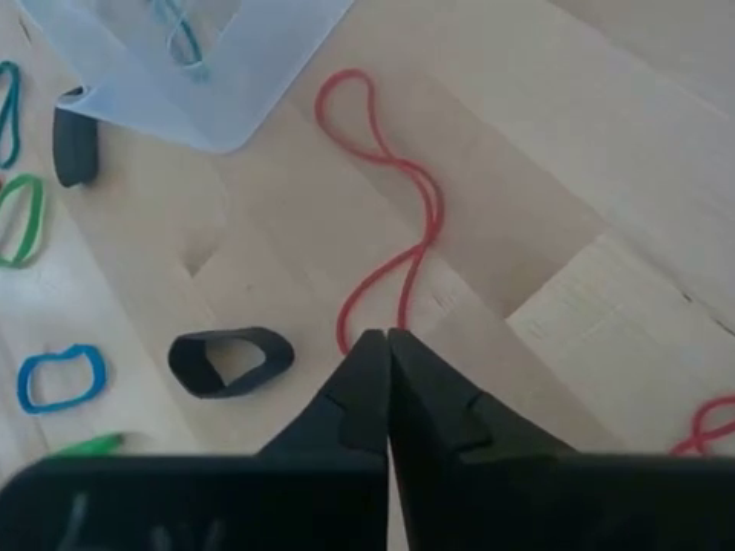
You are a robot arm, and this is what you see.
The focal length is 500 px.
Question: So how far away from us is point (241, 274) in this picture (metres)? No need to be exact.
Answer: 0.23 metres.

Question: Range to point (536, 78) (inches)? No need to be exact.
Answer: 7 inches.

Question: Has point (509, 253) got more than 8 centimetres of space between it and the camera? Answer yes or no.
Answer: Yes.

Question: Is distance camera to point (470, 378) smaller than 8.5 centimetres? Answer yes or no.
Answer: No.

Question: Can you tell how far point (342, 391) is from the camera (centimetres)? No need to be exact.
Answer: 8 centimetres.

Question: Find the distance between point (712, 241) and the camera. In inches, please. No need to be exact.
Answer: 6 inches.

